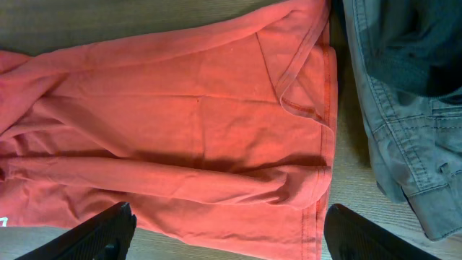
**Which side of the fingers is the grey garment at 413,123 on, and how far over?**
Right 15.4 centimeters

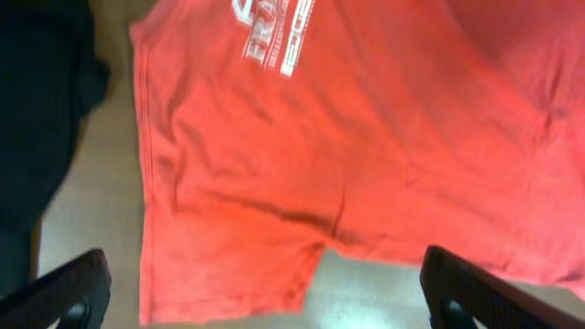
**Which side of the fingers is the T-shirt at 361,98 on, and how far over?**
Right 10.9 centimeters

